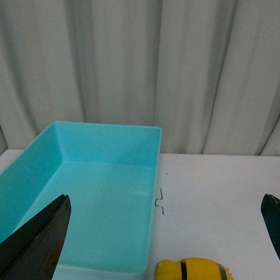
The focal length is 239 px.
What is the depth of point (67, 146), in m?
0.545
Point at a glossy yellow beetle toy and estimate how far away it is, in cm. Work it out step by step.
Pixel: (194, 272)
Endpoints: (154, 271), (229, 271)
Span in pixels = 229 - 154 = 75 px
Actual span ~ 9.9 cm
Distance = focal length * actual span / span in pixels = 239 * 9.9 / 75 = 31.5 cm
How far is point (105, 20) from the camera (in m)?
0.432
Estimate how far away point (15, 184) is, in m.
0.395
